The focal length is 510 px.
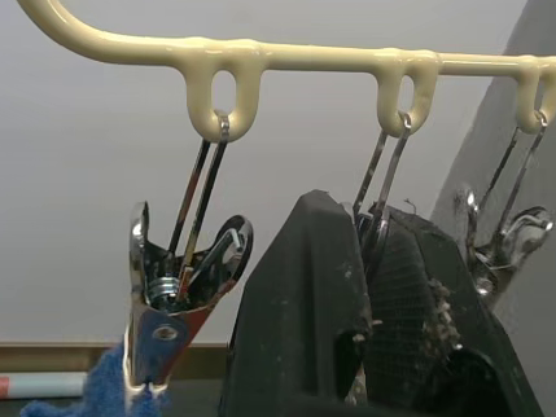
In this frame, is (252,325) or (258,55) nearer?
(252,325)

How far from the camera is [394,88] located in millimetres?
114

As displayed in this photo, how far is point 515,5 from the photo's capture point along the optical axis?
78.1cm

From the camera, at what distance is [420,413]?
0.218 ft

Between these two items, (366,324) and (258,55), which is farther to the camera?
(258,55)

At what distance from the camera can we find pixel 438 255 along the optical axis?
0.08 m

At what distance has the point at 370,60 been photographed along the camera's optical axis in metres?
0.11

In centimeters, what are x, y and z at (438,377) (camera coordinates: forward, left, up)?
(6.5, -2.0, -2.1)

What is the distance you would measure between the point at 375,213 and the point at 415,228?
1.8cm

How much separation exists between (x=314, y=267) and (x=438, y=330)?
18 mm

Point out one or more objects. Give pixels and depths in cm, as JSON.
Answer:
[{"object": "small metal clip", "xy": [380, 218], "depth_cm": 9.5}]

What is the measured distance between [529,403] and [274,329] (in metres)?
0.03

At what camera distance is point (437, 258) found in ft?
0.25

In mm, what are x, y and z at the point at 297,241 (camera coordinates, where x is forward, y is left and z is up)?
(77, -3, -5)

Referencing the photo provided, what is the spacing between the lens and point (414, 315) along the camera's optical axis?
7.1 centimetres

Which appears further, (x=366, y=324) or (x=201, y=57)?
(x=201, y=57)

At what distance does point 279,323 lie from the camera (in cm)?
6.4

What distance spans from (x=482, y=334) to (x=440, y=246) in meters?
0.02
